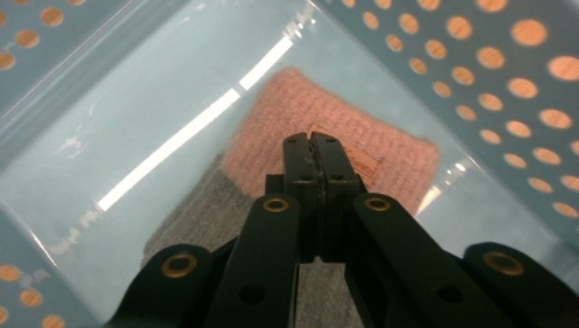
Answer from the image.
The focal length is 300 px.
- what depth is the pink cloth located at x=273, y=116 at
Measure in centimeters. No need to be exact.
- 15 centimeters.
- what depth is point x=313, y=228 at
Measure in centimeters. No need to be exact.
- 9 centimeters.
- what depth is point x=260, y=19 at
Measure in centimeters. No need to be exact.
- 16 centimeters.
- what depth is point x=63, y=18 at
Measure in centimeters. No need to be exact.
- 14 centimeters.
- what depth is point x=556, y=228 at
Measure in centimeters. No need to be exact.
- 14 centimeters.
- what depth is point x=180, y=148 at
Measure in centimeters. No need to be exact.
- 15 centimeters.
